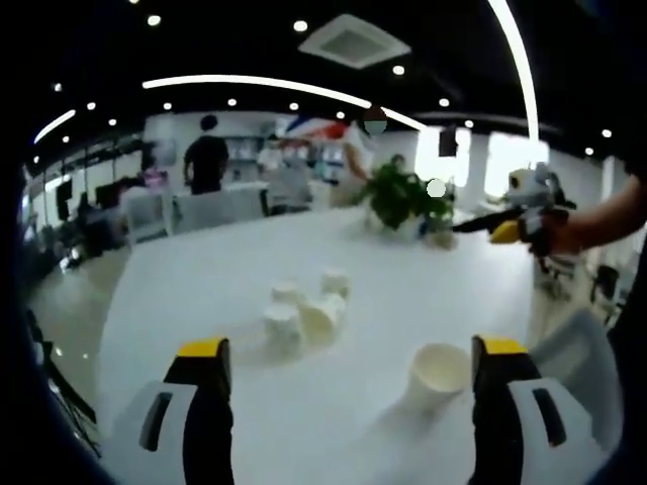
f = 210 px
A straight line from the white worktop seen at x=203, y=293 to the lone cup seen at x=437, y=372 would be 507 mm long.
Relative to the camera, pixel x=384, y=250 sits at a depth of 769 mm.
Subtracting the depth of the lone cup seen at x=437, y=372 from that of the white worktop seen at x=203, y=293 gives 229 mm.
